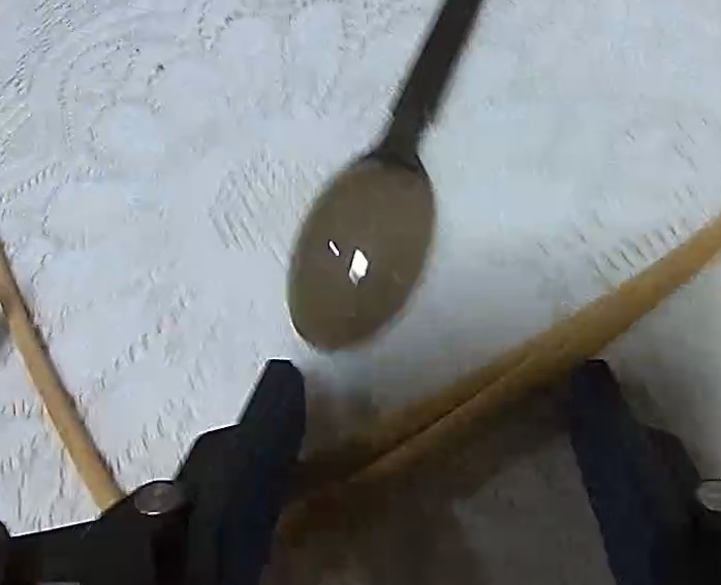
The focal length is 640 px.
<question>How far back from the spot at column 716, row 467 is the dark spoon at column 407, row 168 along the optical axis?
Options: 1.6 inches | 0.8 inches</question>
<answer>1.6 inches</answer>
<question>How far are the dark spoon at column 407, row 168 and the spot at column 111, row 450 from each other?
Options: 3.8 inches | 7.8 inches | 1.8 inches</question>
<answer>3.8 inches</answer>
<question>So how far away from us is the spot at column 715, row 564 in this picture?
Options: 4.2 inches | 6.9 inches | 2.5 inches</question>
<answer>2.5 inches</answer>
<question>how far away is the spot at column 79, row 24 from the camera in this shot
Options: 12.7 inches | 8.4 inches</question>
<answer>8.4 inches</answer>
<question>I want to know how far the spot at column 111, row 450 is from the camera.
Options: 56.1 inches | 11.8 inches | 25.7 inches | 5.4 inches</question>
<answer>5.4 inches</answer>
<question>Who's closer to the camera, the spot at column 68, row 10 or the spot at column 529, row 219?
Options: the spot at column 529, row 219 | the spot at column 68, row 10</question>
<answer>the spot at column 529, row 219</answer>
